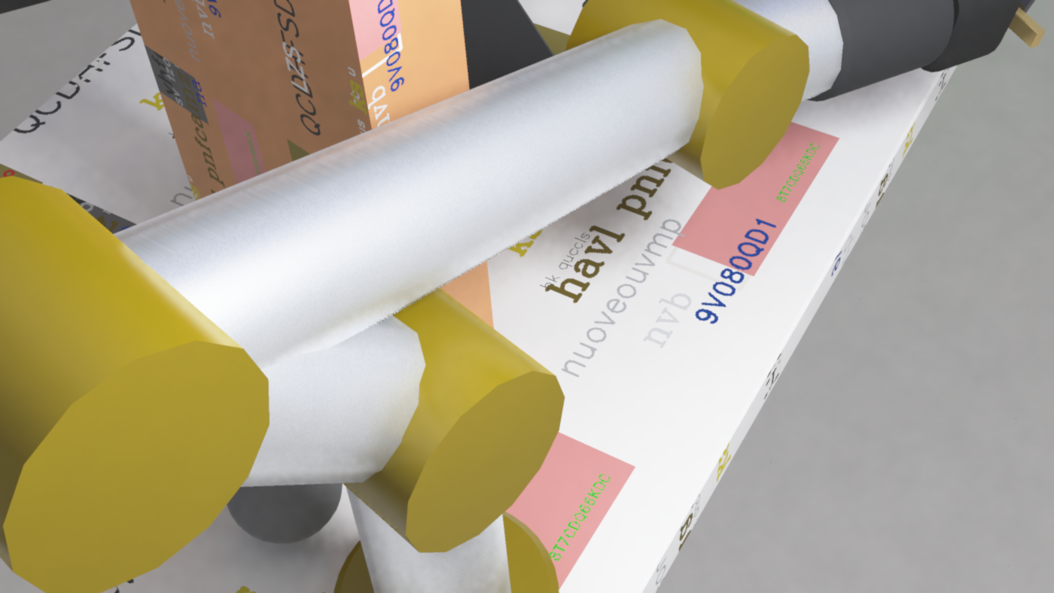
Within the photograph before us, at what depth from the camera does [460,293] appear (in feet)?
2.258

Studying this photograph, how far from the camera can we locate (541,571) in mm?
622

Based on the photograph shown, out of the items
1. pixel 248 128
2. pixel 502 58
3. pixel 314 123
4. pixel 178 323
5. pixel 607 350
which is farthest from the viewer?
pixel 502 58

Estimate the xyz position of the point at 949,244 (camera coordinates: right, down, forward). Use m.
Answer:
(0.553, -0.068, 1.808)

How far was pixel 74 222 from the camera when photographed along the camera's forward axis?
36.9 cm

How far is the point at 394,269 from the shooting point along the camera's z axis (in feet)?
1.430

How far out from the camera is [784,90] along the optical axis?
632 mm

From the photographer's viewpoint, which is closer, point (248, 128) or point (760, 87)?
point (760, 87)

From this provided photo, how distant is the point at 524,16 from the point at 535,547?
0.417m

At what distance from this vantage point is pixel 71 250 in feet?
1.159

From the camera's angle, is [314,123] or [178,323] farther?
[314,123]

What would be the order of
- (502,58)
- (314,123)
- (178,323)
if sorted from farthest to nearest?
(502,58)
(314,123)
(178,323)

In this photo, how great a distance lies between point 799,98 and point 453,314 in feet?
0.799

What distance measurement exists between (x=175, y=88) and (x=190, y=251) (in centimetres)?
32.9

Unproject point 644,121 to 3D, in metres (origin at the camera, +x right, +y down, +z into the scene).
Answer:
(0.048, -0.071, 0.558)

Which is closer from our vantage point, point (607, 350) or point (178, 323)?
point (178, 323)

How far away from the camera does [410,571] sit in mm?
545

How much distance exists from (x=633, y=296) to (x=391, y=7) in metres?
0.281

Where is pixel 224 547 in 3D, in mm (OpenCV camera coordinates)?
(-148, 123, 678)

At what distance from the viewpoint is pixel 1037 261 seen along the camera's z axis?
1781mm

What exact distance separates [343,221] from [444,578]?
0.620 feet

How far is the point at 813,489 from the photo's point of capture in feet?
5.171
